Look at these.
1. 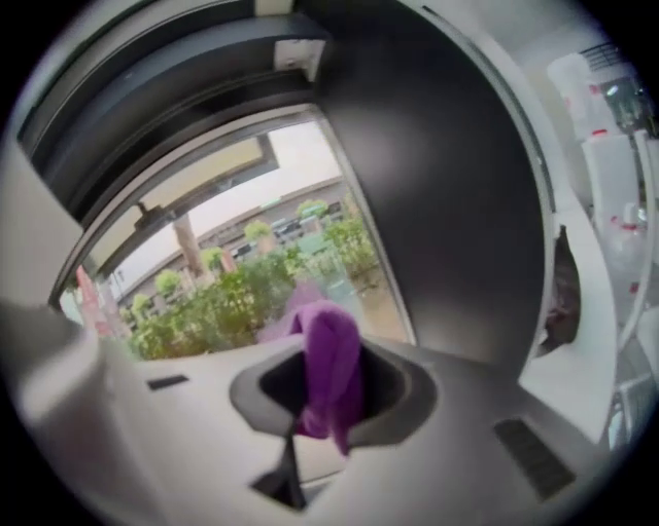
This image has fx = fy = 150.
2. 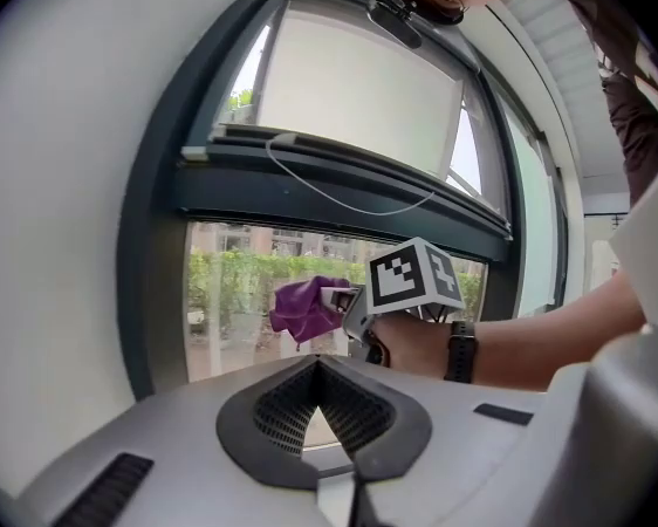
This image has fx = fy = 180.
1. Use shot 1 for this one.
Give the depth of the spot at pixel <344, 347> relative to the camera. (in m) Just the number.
0.078
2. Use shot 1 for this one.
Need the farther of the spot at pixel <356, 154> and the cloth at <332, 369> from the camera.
spot at pixel <356, 154>
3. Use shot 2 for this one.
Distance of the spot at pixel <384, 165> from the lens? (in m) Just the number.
0.263
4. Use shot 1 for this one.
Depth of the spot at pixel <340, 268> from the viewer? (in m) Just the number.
0.141
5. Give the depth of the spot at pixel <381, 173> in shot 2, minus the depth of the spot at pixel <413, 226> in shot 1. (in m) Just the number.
0.157
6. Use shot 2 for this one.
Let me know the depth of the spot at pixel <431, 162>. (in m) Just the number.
0.626
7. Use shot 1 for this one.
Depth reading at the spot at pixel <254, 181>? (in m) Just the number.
0.121
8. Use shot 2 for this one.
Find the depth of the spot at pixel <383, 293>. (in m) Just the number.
0.161
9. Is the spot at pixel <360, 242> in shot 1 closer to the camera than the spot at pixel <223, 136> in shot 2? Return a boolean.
true
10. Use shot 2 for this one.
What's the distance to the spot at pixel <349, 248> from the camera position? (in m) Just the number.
0.366
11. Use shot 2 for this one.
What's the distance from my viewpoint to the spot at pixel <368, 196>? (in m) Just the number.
0.270
